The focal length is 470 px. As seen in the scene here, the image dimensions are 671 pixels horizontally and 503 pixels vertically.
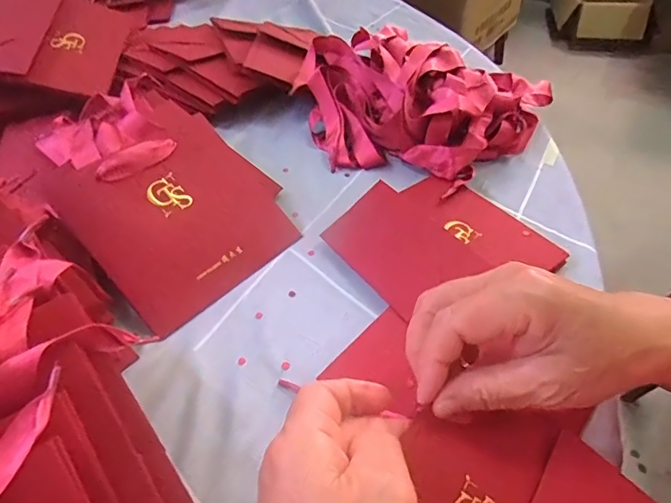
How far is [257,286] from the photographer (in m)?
0.364

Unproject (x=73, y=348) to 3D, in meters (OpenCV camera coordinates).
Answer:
(-0.132, 0.049, 0.237)

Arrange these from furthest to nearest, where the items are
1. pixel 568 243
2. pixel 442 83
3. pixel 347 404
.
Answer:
1. pixel 442 83
2. pixel 568 243
3. pixel 347 404

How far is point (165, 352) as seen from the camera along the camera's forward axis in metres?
0.328

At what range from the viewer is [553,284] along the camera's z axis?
22.1cm

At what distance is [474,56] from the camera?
618 millimetres

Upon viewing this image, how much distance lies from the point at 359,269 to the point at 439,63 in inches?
8.93

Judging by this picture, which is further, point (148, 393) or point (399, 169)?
point (399, 169)

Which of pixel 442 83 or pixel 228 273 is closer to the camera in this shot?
pixel 228 273

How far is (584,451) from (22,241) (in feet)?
1.106

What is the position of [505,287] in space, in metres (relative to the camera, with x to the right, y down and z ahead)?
(0.080, 0.017, 0.223)

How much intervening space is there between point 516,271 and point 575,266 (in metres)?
0.167

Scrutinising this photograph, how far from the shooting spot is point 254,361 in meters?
0.323

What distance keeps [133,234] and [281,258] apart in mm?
113

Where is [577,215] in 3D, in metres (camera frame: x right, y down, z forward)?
(0.207, -0.031, 0.404)

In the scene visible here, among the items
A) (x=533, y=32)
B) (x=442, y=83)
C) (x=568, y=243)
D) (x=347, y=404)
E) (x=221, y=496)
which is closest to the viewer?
(x=347, y=404)

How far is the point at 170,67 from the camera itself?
0.527m

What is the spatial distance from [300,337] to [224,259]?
90 millimetres

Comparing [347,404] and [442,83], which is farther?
[442,83]

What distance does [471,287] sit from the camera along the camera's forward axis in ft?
0.782

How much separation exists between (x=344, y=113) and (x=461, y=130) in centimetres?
11.9

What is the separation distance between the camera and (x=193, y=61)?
523 millimetres

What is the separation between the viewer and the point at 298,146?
19.10 inches
